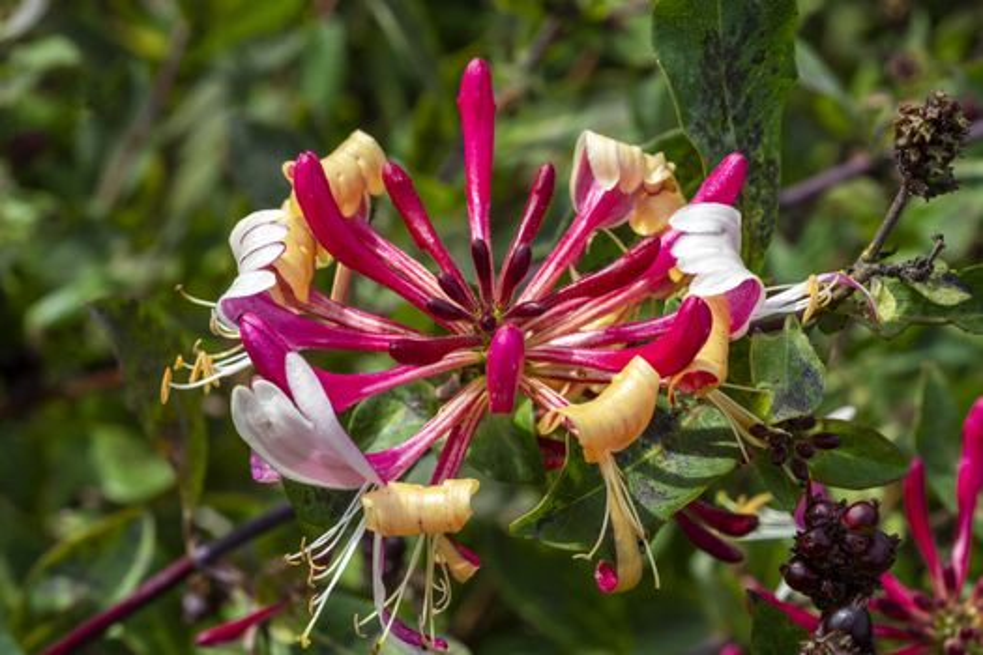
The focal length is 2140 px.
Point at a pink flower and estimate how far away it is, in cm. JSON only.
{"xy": [470, 311], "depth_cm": 30.1}
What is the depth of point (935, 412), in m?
0.384
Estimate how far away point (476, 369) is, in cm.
30.1
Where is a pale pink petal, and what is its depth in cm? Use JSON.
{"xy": [324, 418], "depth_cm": 26.9}
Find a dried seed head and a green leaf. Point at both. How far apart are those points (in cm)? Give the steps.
Dried seed head: pixel (929, 145), depth ≈ 28.1 cm
Green leaf: pixel (645, 472), depth ≈ 28.8 cm
Gap across the image ≈ 5.7 cm
Depth gap = 28.8 - 28.1 = 0.7 cm
Distance = √(gap across the image² + depth gap²) = √(5.7² + 0.7²) = 5.7 cm
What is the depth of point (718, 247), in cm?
27.7
